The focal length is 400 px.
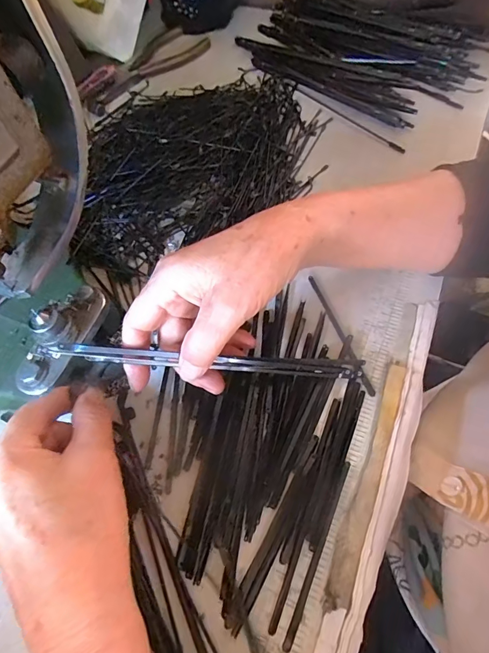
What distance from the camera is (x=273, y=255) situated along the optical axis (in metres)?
0.21

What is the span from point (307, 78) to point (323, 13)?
0.328 ft

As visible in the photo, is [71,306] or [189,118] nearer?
[71,306]

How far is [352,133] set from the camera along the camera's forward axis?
378 mm

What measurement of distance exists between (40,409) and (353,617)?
0.20 metres

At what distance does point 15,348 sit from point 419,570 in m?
0.31

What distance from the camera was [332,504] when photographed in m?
0.23

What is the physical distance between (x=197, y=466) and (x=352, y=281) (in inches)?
6.82

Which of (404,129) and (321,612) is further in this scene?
(404,129)

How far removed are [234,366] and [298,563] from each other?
116 millimetres

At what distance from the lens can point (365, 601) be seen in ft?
0.68

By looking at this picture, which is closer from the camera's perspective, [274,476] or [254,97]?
[274,476]

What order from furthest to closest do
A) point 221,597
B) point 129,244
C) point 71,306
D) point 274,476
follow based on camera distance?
point 129,244, point 71,306, point 274,476, point 221,597

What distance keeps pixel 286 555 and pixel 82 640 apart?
0.11m

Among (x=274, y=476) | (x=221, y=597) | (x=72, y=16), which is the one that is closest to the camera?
(x=221, y=597)

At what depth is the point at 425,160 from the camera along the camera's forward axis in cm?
35.7

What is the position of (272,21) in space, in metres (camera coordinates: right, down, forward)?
(0.034, -0.365, 0.476)

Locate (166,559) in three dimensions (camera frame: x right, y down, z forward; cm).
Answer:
(-4.3, 13.0, 22.2)

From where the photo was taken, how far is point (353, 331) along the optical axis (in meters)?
0.28

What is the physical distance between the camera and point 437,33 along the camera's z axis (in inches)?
16.07

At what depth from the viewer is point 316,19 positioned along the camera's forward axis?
45.1cm

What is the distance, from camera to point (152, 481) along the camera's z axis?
24.4 cm

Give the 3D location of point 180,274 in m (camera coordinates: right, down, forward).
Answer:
(-0.036, -0.029, 0.221)
